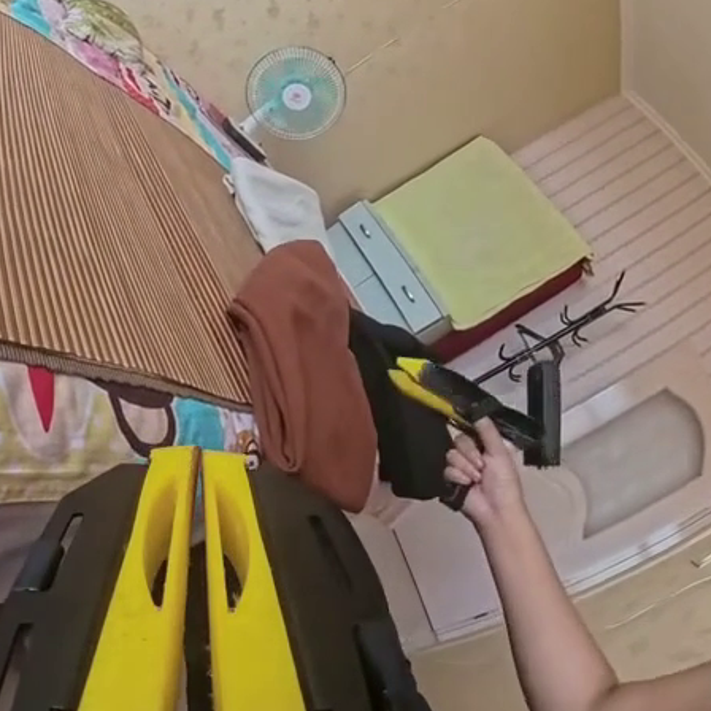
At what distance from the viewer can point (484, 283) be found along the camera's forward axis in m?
2.768

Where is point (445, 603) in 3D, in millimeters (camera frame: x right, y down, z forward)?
(698, 1602, 2762)

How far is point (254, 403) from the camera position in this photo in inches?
20.14

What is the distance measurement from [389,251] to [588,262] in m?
1.254

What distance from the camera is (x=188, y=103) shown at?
4.889 feet

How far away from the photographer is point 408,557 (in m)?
2.960

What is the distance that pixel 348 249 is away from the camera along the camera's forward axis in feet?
9.638

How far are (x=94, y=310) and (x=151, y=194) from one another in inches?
15.31

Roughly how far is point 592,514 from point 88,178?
299.1cm

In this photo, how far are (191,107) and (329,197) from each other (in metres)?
1.434

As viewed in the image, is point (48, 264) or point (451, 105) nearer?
point (48, 264)

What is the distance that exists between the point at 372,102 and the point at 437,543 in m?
2.733

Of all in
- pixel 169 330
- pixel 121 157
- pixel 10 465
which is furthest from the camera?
pixel 121 157

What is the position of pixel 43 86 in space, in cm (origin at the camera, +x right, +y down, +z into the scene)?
(-44.5, -47.4, 55.2)

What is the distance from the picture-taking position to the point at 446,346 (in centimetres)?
291.9

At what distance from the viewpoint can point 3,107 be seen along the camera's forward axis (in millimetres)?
414

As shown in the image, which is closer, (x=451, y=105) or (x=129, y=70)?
(x=129, y=70)

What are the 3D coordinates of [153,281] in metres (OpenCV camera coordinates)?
(-0.229, -0.094, 0.491)

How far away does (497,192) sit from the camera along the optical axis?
9.457 ft

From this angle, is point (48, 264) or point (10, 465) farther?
point (48, 264)

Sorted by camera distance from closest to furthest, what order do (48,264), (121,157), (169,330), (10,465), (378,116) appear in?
(10,465)
(48,264)
(169,330)
(121,157)
(378,116)

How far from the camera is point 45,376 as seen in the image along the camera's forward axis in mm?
257

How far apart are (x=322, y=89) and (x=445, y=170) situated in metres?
1.409
